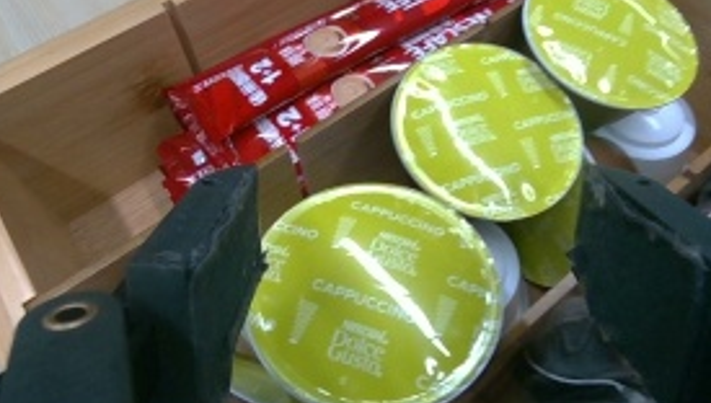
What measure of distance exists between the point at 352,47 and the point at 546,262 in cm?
9.0

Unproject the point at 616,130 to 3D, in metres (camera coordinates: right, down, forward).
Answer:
(0.087, -0.024, 0.182)

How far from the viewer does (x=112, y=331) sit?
6.3 centimetres

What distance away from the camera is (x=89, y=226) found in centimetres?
21.1

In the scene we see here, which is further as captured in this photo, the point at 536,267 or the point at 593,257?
the point at 536,267

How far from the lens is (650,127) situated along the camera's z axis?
0.182 m

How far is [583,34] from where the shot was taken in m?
0.157

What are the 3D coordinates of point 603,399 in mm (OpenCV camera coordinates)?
(60, 48, 137)

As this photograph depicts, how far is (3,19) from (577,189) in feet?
0.946

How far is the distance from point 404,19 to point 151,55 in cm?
8.5

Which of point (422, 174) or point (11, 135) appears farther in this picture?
point (11, 135)

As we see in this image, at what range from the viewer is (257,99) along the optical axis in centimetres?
17.4

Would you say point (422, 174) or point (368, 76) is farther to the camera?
point (368, 76)

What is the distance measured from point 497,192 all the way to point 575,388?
0.053 m

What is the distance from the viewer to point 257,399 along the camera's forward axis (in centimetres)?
12.8

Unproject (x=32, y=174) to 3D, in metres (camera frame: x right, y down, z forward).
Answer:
(-0.104, -0.009, 0.183)

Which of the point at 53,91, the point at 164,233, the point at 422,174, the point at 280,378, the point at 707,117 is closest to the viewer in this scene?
the point at 164,233

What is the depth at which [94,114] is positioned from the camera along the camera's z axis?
184 millimetres

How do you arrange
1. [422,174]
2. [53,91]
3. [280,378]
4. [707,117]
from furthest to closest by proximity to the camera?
[707,117] → [53,91] → [422,174] → [280,378]

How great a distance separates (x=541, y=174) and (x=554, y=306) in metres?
0.038

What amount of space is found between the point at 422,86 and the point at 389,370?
7.7 cm

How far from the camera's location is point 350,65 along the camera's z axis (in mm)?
183

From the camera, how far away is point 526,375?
15.1 centimetres
